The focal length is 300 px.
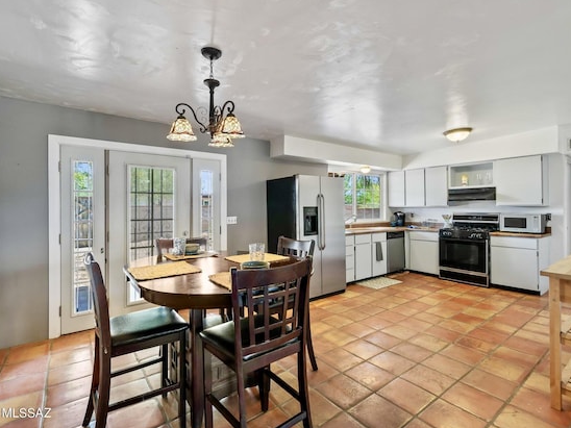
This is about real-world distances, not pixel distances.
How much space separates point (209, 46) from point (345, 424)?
250 centimetres

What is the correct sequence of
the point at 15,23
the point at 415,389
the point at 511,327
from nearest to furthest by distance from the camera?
1. the point at 15,23
2. the point at 415,389
3. the point at 511,327

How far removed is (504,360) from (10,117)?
4901 mm

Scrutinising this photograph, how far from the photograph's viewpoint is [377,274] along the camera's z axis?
518 centimetres

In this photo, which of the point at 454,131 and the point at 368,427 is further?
the point at 454,131

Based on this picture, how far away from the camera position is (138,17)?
1655mm

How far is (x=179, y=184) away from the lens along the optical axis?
12.3 ft

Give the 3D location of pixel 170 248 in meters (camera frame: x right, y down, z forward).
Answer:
(-1.15, 0.34, 3.02)

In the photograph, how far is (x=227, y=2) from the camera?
5.04 feet

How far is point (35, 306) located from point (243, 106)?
286cm

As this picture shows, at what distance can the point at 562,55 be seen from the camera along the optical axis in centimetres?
208

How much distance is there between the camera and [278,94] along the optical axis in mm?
2783

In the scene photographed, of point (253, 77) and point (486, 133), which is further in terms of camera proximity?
point (486, 133)

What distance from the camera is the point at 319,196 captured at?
4197mm

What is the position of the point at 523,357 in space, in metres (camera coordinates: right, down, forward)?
(2.00, 1.20, 2.45)

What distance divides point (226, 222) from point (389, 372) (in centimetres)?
268

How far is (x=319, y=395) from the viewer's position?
6.73 ft

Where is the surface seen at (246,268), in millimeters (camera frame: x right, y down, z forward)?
(-246, 343, 1898)

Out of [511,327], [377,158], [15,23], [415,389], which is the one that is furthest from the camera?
[377,158]

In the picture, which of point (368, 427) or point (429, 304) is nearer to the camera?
point (368, 427)

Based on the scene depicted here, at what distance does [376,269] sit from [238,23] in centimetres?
443

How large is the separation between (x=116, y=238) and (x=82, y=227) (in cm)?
33

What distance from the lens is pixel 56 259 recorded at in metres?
3.06
